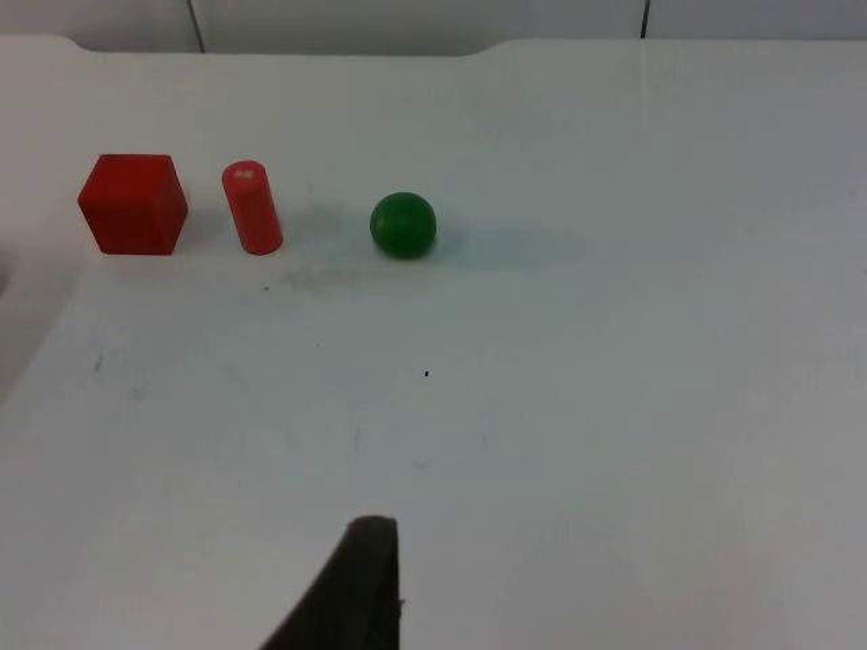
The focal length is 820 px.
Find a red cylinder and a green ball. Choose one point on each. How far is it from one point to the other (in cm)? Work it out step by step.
Red cylinder: pixel (251, 207), depth ≈ 54.1 cm
Green ball: pixel (403, 224), depth ≈ 54.0 cm
Offset in the image plane ≈ 10.0 cm
Depth offset = 54.1 − 54.0 = 0.1 cm
Straight-line distance = √(offset in the image plane² + depth offset²) = √(10.0² + 0.1²) = 10.0 cm
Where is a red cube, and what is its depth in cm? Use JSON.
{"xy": [130, 202], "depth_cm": 54.1}
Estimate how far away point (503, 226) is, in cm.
58.0
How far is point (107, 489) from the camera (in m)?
0.456
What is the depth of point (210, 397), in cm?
49.5
